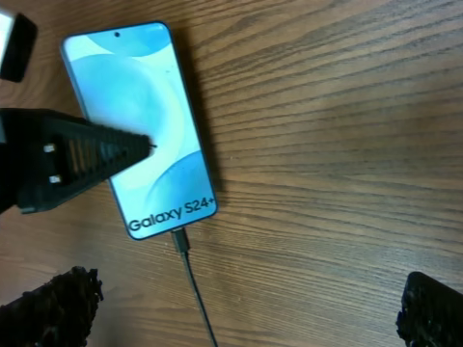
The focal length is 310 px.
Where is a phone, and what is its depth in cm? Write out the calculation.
Pixel: (122, 62)
Opposite edges: (112, 29), (168, 230)
Span in pixels = sqrt((168 - 112)^2 + (230 - 29)^2) = 209 px
Real span ≈ 15.2 cm
Depth = focal length * real span / span in pixels = 310 * 15.2 / 209 = 22.5 cm
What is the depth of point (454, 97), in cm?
18.2
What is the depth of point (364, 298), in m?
0.247
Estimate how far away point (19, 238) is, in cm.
50.3
